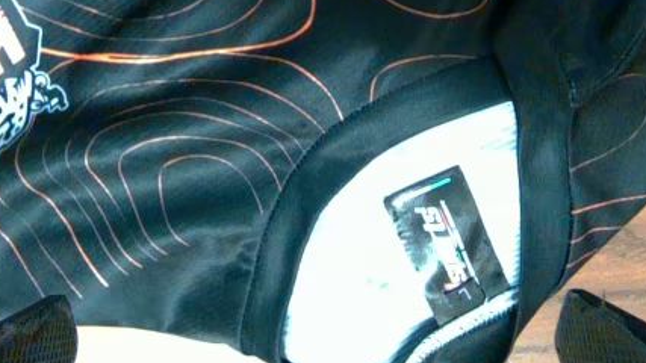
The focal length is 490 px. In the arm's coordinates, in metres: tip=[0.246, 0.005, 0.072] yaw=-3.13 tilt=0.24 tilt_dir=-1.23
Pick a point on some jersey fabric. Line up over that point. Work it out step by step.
Jersey fabric: pixel (139, 58)
Spot straight below the gripper: (332, 203)
Gap right in the image ≈ -0.068 m
Gap up in the image ≈ 0.052 m
Image right, in the arm's axes = (cos(yaw), sin(yaw)) = (cos(-3.13), sin(-3.13)) = (-1.000, -0.012)
Image up, in the arm's axes = (-sin(yaw), cos(yaw)) = (0.012, -1.000)
Move = gap right · image right + gap up · image up = -0.068 · (-1.000, -0.012) + 0.052 · (0.012, -1.000) = (0.069, -0.051) m
Goal = tip + move = (0.246, 0.005) + (0.069, -0.051) = (0.315, -0.046) m
Distance to move = √(0.069² + (-0.051)²) = 0.086 m
Lined up before moving (within 0.02 m)? 0.086 ≥ 0.02, so no
